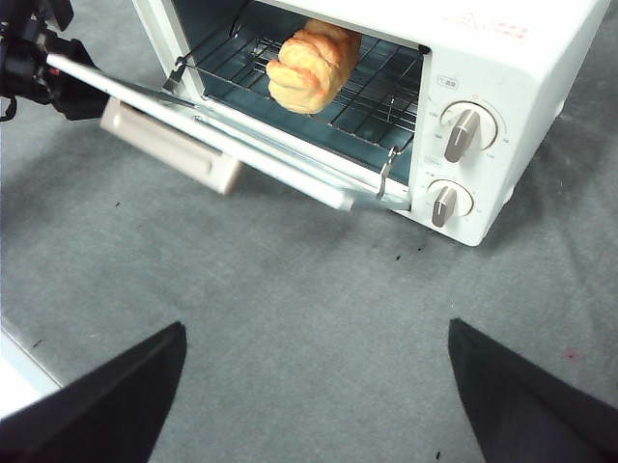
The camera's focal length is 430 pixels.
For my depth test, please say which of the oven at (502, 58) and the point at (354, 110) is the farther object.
point at (354, 110)
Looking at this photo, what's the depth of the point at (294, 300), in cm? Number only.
39.1
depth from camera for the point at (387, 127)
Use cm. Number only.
45.8
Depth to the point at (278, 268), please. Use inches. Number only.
16.2
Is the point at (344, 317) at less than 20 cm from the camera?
Nope
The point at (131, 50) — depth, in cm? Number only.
63.2
